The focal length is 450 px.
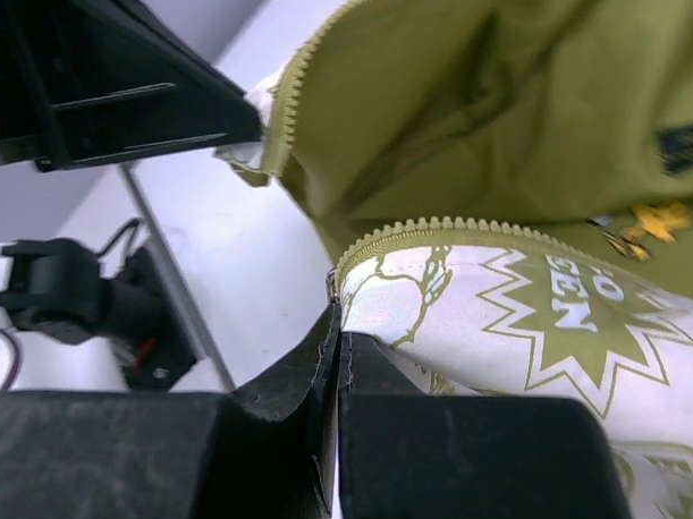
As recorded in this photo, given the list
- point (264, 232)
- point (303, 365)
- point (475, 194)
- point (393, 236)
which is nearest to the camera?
point (303, 365)

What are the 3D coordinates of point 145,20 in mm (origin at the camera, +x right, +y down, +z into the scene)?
(-79, -94, 176)

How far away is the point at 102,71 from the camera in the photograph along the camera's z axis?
0.573 feet

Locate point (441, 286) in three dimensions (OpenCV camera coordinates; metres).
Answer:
(0.025, 0.007, 0.116)

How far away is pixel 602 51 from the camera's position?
0.936ft

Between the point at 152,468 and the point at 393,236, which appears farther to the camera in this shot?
the point at 393,236

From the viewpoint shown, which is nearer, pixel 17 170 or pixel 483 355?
pixel 483 355

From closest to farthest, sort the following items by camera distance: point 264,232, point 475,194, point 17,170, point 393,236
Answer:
1. point 393,236
2. point 475,194
3. point 264,232
4. point 17,170

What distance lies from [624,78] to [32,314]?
495mm

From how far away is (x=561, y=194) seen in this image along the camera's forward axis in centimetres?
29.5

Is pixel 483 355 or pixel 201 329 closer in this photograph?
pixel 483 355

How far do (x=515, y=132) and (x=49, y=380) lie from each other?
64.5 cm

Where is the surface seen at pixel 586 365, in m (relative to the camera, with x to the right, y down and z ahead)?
(0.059, 0.026, 0.107)

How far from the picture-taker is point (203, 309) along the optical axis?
1.587 feet

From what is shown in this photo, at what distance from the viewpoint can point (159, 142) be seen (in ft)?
0.602

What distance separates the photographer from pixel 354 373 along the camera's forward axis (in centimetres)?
8.8

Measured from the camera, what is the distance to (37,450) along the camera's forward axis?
0.032 meters

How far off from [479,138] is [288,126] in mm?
194

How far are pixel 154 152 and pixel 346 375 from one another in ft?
0.460

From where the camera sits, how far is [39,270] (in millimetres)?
397

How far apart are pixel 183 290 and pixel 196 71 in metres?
0.381

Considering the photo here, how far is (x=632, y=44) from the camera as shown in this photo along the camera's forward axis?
0.275 meters

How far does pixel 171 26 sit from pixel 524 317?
0.664m
